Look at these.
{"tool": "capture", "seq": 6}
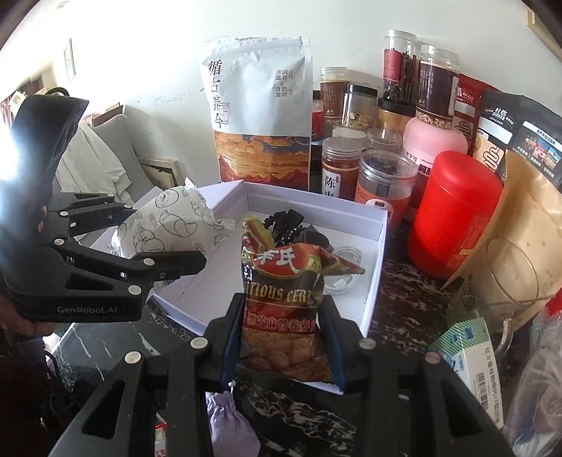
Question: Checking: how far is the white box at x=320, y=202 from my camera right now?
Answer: 32.4 centimeters

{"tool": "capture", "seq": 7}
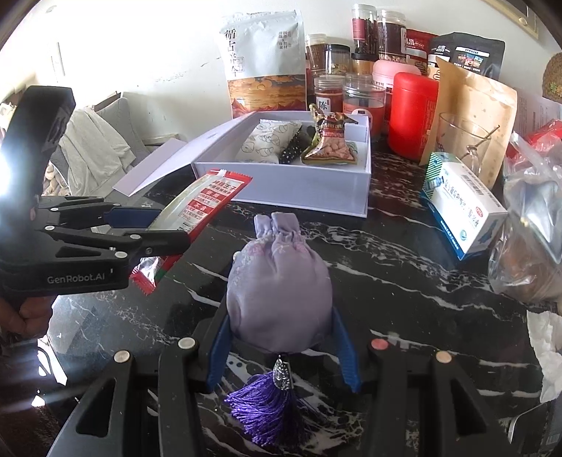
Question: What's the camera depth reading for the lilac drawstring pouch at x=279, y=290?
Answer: 9.8 centimeters

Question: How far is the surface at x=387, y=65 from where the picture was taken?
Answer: 32.9 centimeters

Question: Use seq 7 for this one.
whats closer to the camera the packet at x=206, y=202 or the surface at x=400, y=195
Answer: The packet at x=206, y=202

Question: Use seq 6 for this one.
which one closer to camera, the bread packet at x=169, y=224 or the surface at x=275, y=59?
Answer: The bread packet at x=169, y=224

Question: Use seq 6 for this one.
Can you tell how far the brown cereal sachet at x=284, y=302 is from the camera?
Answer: 9.8 centimeters

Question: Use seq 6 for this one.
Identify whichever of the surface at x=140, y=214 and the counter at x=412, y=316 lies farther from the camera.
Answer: The counter at x=412, y=316

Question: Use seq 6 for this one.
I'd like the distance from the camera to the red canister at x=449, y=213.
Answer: 20.4 centimeters

